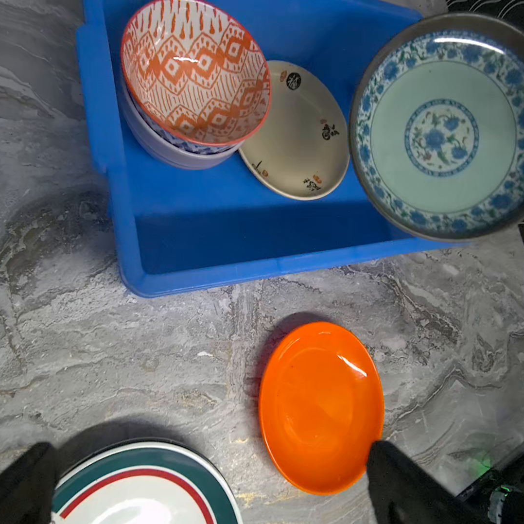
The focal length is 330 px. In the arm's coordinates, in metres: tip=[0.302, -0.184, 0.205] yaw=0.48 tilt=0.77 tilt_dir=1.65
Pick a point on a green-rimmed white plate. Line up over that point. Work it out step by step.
Green-rimmed white plate: at (146, 521)
Spot straight below the gripper: (125, 393)
Offset right in the image ≈ 0.020 m
Offset up in the image ≈ -0.088 m
Image right, in the arm's axes = (cos(yaw), sin(yaw)) = (cos(0.48), sin(0.48)) = (0.887, 0.462)
Image up, in the arm's axes = (-sin(yaw), cos(yaw)) = (-0.462, 0.887)
Move = offset right × image right + offset up × image up = 0.020 × (0.887, 0.462) + (-0.088) × (-0.462, 0.887) = (0.058, -0.069) m
Target = tip + move = (0.302, -0.184) + (0.058, -0.069) = (0.360, -0.253) m
Distance to move = √(0.058² + (-0.069)²) = 0.090 m
Lined up before moving (within 0.02 m)? 0.090 ≥ 0.02, so no
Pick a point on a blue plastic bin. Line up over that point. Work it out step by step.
Blue plastic bin: at (208, 229)
Spot straight below the gripper: (125, 393)
Offset right in the image ≈ 0.069 m
Offset up in the image ≈ 0.142 m
Image right, in the arm's axes = (cos(yaw), sin(yaw)) = (cos(0.48), sin(0.48)) = (0.887, 0.462)
Image up, in the arm's axes = (-sin(yaw), cos(yaw)) = (-0.462, 0.887)
Move = offset right × image right + offset up × image up = 0.069 × (0.887, 0.462) + 0.142 × (-0.462, 0.887) = (-0.004, 0.158) m
Target = tip + move = (0.302, -0.184) + (-0.004, 0.158) = (0.298, -0.026) m
Distance to move = √((-0.004)² + 0.158²) = 0.158 m
Lined up before moving (within 0.02 m)? 0.158 ≥ 0.02, so no
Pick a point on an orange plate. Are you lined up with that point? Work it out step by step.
Orange plate: at (321, 399)
Spot straight below the gripper: (125, 393)
Offset right in the image ≈ 0.198 m
Offset up in the image ≈ -0.013 m
Image right, in the arm's axes = (cos(yaw), sin(yaw)) = (cos(0.48), sin(0.48)) = (0.887, 0.462)
Image up, in the arm's axes = (-sin(yaw), cos(yaw)) = (-0.462, 0.887)
Move = offset right × image right + offset up × image up = 0.198 × (0.887, 0.462) + (-0.013) × (-0.462, 0.887) = (0.182, 0.080) m
Target = tip + move = (0.302, -0.184) + (0.182, 0.080) = (0.484, -0.104) m
Distance to move = √(0.182² + 0.080²) = 0.199 m
Lined up (within 0.02 m)? 0.199 ≥ 0.02, so no
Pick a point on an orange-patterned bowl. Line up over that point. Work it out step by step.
Orange-patterned bowl: at (195, 65)
Spot straight below the gripper: (125, 393)
Offset right in the image ≈ 0.037 m
Offset up in the image ≈ 0.261 m
Image right, in the arm's axes = (cos(yaw), sin(yaw)) = (cos(0.48), sin(0.48)) = (0.887, 0.462)
Image up, in the arm's axes = (-sin(yaw), cos(yaw)) = (-0.462, 0.887)
Move = offset right × image right + offset up × image up = 0.037 × (0.887, 0.462) + 0.261 × (-0.462, 0.887) = (-0.088, 0.249) m
Target = tip + move = (0.302, -0.184) + (-0.088, 0.249) = (0.214, 0.065) m
Distance to move = √((-0.088)² + 0.249²) = 0.264 m
Lined up before moving (within 0.02 m)? 0.264 ≥ 0.02, so no
